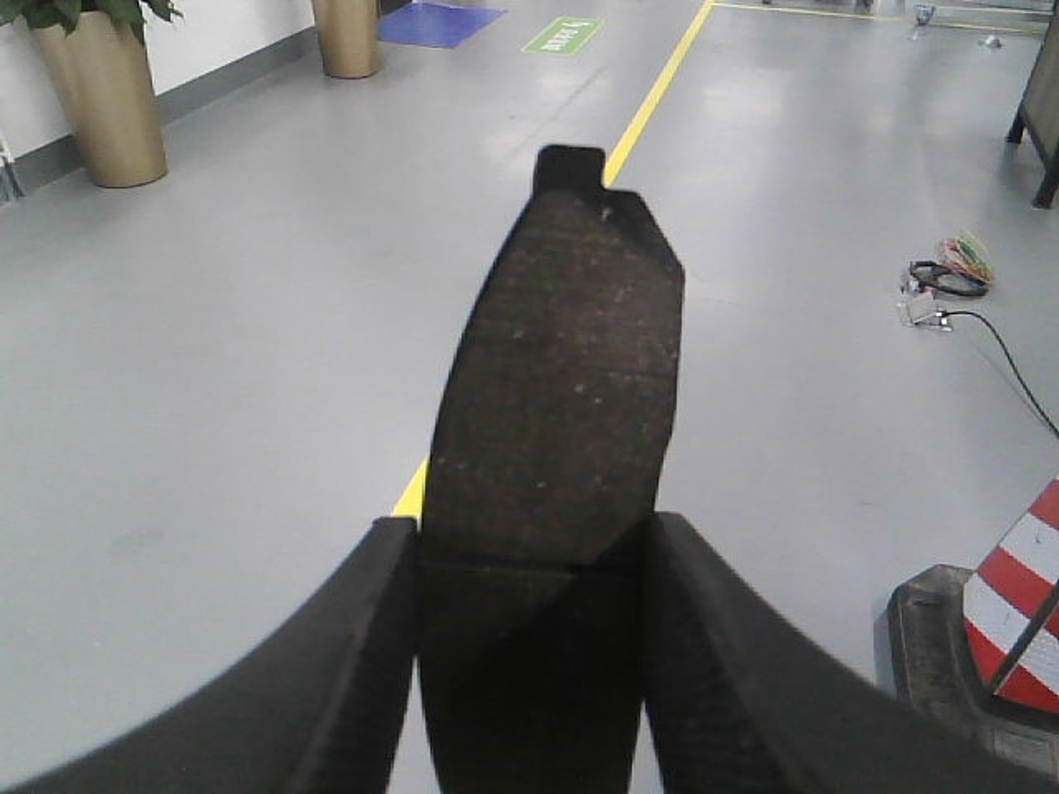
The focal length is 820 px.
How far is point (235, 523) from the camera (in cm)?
146.3
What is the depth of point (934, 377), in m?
1.876
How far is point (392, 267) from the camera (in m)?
2.242
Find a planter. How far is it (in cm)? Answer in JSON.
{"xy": [96, 65], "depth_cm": 242.2}
